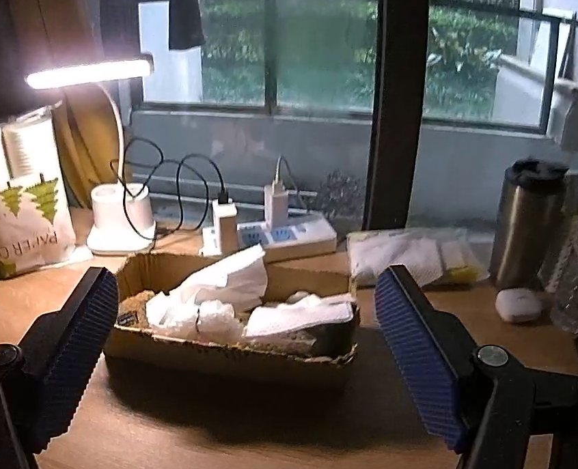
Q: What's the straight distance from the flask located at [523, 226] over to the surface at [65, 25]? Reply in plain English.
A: 67.6 centimeters or so.
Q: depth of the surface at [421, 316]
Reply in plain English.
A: I'd say 9.9 centimeters.
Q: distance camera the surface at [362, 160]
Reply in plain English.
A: Looks like 72.5 centimeters.
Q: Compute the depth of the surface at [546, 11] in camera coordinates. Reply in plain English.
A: 173.2 centimeters.
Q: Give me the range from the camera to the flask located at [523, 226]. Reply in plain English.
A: I'd say 47.8 centimeters.
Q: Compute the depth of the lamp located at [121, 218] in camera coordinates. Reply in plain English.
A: Depth: 59.3 centimeters.
